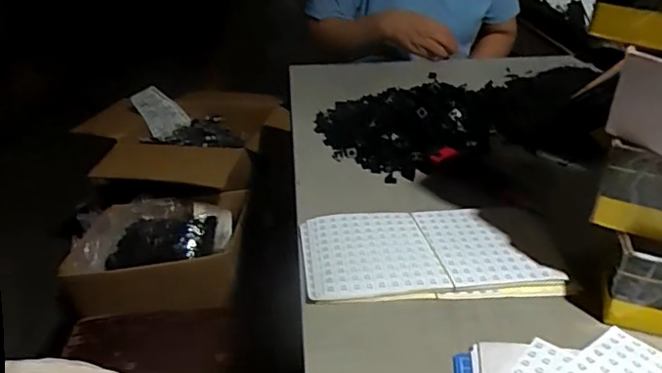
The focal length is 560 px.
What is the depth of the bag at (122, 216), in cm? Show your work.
Edges: (71, 245), (232, 217)
Real size ≈ 31.3 cm
Apparent size = √((232 − 71)² + (245 − 217)²) = 163 px
Distance from the camera = focal length × real size / apparent size = 560 × 31.3 / 163 = 107.5 cm
